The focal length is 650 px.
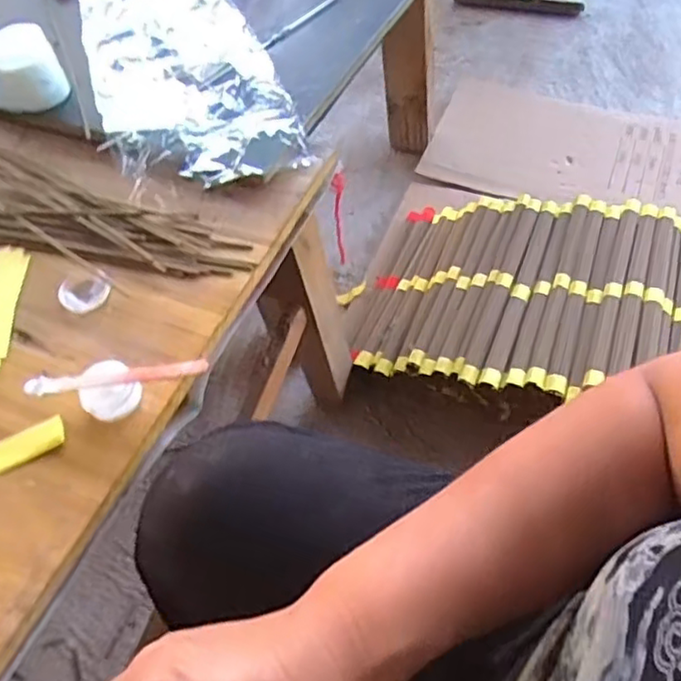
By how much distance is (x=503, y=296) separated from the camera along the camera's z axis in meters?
0.812

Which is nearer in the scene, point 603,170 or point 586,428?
point 586,428

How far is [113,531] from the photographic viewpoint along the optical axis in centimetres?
87.9

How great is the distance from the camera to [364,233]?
3.764ft

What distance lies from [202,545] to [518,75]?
1.236 metres

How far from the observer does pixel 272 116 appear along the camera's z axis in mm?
603

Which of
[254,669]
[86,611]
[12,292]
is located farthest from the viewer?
[86,611]

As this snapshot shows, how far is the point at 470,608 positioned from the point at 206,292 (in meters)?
0.332

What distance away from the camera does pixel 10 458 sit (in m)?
0.464

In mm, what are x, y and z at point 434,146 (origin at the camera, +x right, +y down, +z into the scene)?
(167, -345, 1108)

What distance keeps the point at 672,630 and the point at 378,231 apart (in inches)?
39.21

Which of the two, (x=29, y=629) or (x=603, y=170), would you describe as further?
(x=603, y=170)

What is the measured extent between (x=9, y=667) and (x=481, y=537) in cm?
28.7

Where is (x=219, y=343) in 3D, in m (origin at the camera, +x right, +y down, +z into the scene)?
(-0.091, 0.000, 0.509)

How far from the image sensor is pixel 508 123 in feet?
3.854

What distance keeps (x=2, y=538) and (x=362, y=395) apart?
55.3 centimetres

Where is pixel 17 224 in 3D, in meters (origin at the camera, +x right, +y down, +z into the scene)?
(-0.279, -0.104, 0.579)

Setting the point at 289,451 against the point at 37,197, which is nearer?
the point at 289,451

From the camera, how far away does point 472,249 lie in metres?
0.969

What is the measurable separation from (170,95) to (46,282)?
0.720ft

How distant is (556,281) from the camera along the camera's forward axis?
800 millimetres

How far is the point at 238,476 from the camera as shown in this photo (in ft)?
1.356

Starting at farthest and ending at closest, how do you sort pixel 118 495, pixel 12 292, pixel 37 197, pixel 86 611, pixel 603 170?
pixel 603 170
pixel 86 611
pixel 37 197
pixel 12 292
pixel 118 495
